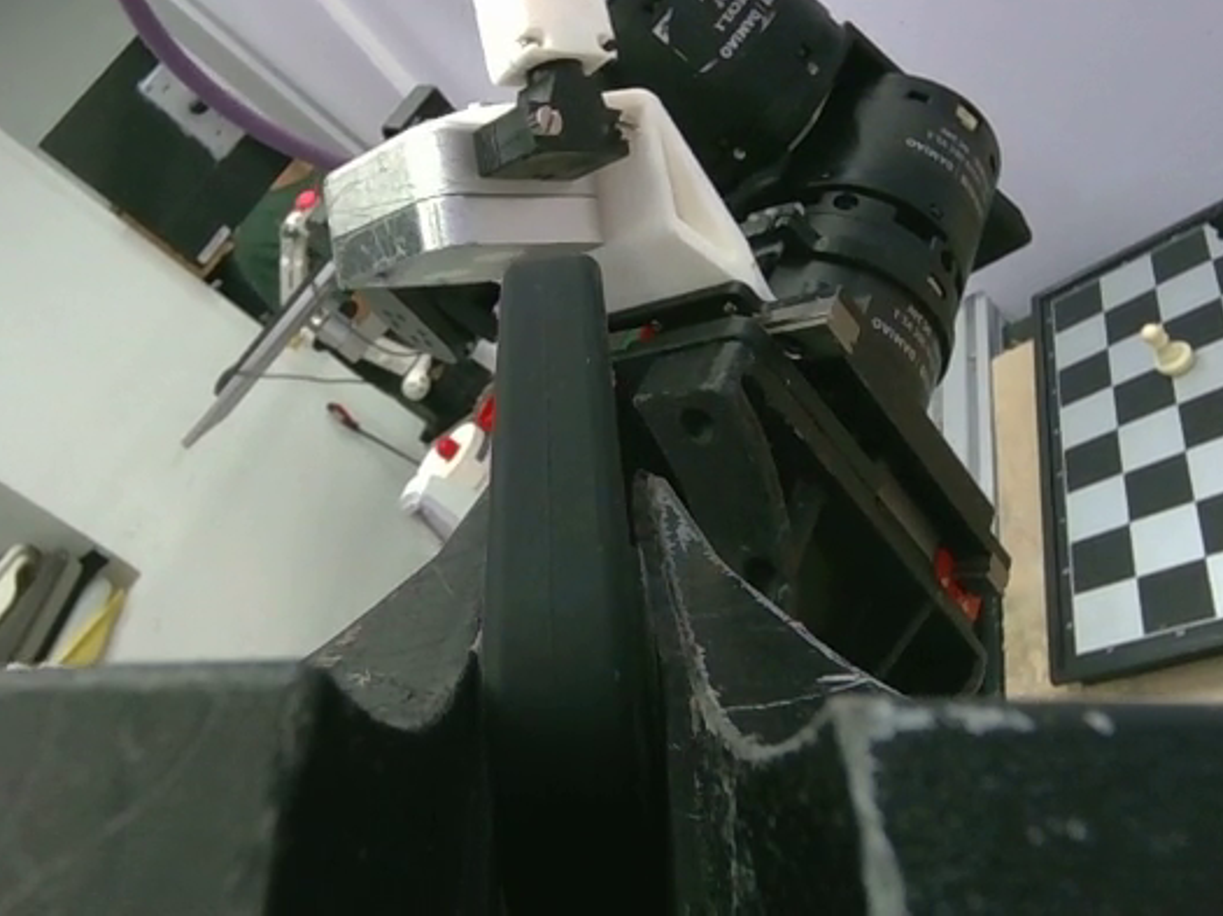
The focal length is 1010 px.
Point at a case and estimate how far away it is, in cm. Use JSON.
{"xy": [555, 451], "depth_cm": 9.6}
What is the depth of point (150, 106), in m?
1.179
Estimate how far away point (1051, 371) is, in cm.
67.1
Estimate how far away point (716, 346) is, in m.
0.187
